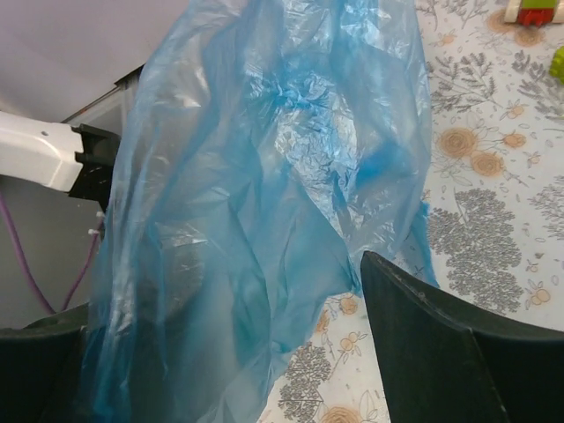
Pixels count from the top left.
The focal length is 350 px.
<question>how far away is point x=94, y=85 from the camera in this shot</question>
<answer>The depth is 67 cm.</answer>
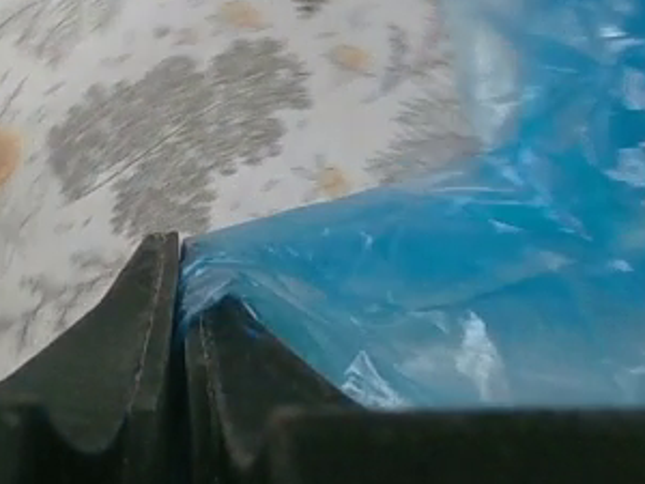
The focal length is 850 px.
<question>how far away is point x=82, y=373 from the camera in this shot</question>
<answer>The depth is 8 cm.</answer>
